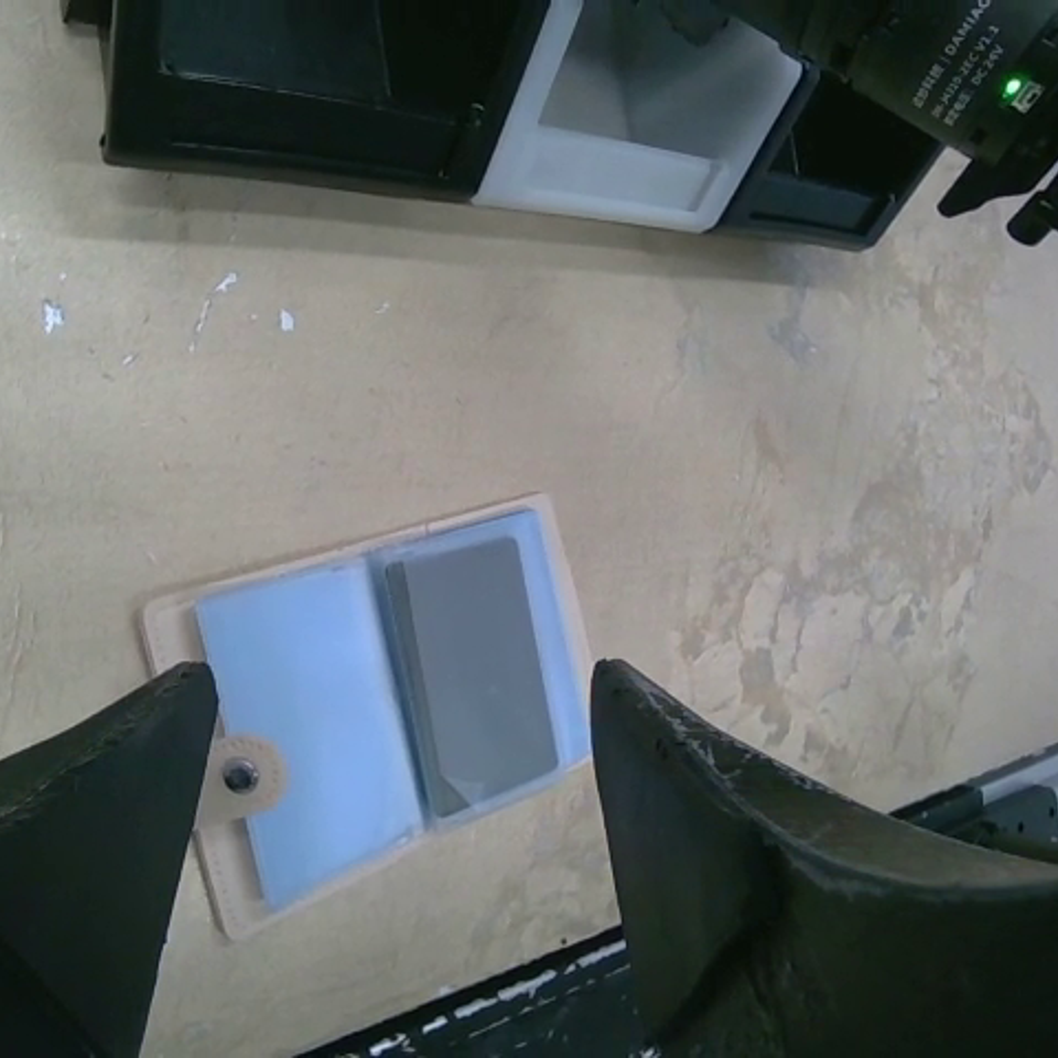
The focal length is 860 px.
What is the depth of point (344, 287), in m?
0.292
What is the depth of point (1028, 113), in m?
0.221
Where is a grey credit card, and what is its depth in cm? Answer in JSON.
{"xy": [468, 651], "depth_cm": 29.4}
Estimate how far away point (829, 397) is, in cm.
44.0
